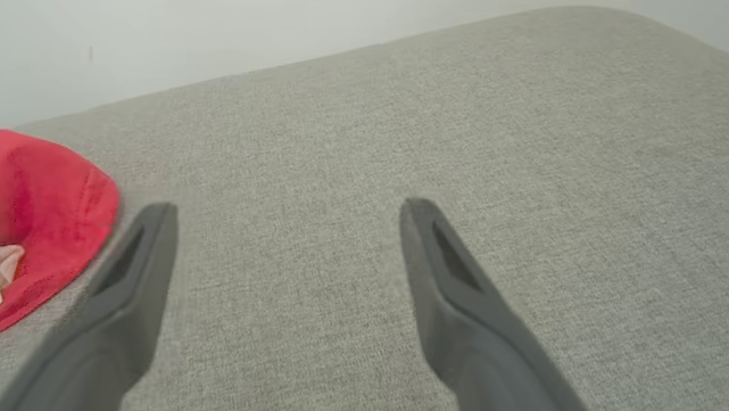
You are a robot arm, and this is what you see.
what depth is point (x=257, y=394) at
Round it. 7 in
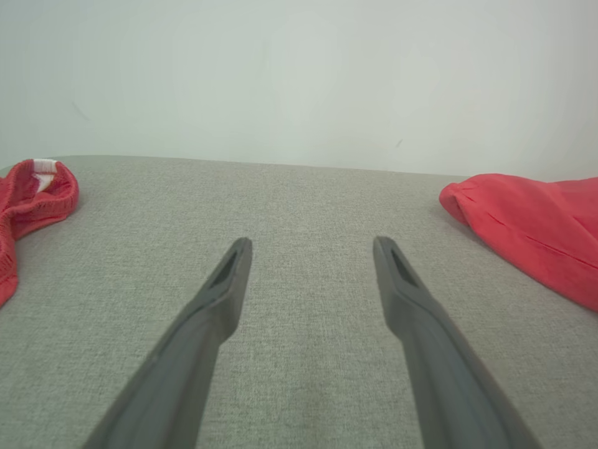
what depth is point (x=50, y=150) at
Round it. 23 in
